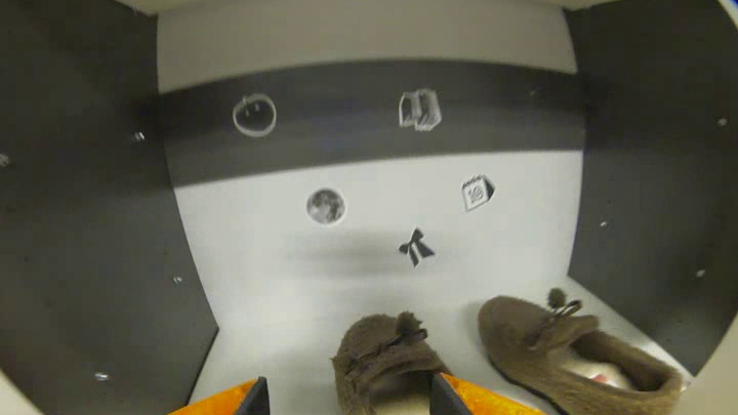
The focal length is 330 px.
What's the distance to the surface at (183, 86) from the camera position? Answer in a sentence.
The surface at (183, 86) lies at roughly 0.273 m from the camera.

the camera and the cabinet shelf @ (279, 321) more than 0.2 m apart? Yes or no?
Yes

what is distance of the surface at (621, 219) to the camera
Answer in a sentence.
The depth of the surface at (621, 219) is 0.306 m.

Work out how far the surface at (554, 247) is from the camera's viewpoint. Answer in a sentence.
The depth of the surface at (554, 247) is 0.411 m.

Please tell me the depth of the surface at (325, 152) as seen from the camera. Answer in a sentence.
The camera sees the surface at (325, 152) at a depth of 0.321 m.

What depth does the camera see the surface at (484, 124) at? Answer in a sentence.
In this image, the depth of the surface at (484, 124) is roughly 0.339 m.

